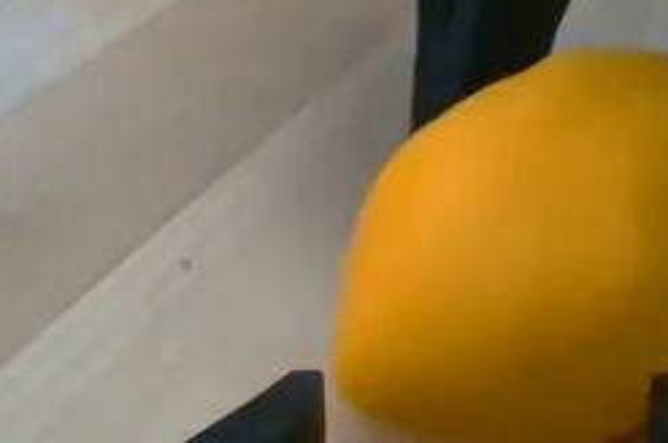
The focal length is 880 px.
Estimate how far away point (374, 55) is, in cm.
20.5
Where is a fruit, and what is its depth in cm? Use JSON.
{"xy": [566, 257], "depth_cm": 11.0}
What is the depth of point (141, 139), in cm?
18.3
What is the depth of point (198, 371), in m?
0.150
